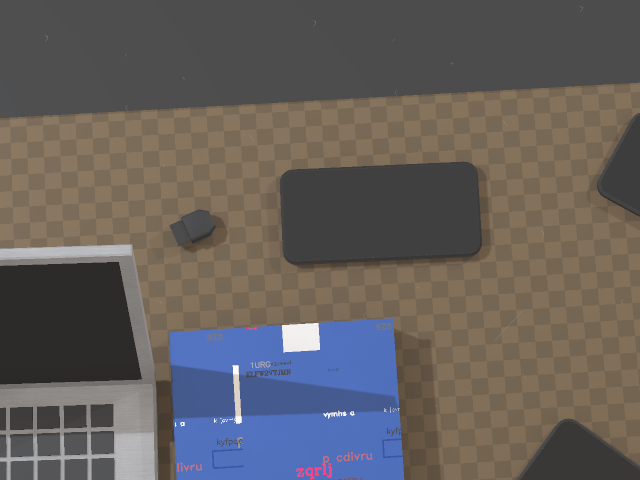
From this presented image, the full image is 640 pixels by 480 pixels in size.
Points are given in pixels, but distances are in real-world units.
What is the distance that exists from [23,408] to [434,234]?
0.319 meters

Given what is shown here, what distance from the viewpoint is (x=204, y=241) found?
1.522m

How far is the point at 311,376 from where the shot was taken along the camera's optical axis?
1.477m

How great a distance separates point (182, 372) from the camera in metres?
1.477

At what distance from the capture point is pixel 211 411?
4.831ft

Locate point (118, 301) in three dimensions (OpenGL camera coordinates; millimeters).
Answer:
(-132, -40, -1373)

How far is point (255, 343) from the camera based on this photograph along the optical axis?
58.31 inches

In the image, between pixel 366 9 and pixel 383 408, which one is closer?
pixel 383 408

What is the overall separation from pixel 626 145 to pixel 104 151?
380 millimetres

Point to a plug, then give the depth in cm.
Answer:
(193,227), 151.1 cm

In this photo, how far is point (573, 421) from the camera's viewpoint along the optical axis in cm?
149.2

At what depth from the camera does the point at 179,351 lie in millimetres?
1480

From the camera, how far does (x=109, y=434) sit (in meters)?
1.484

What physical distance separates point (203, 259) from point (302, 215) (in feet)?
0.257

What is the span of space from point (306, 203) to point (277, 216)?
0.024m

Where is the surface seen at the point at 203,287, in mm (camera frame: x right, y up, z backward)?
(-84, -34, -1516)

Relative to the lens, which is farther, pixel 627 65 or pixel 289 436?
pixel 627 65

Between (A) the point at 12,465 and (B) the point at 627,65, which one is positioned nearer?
(A) the point at 12,465
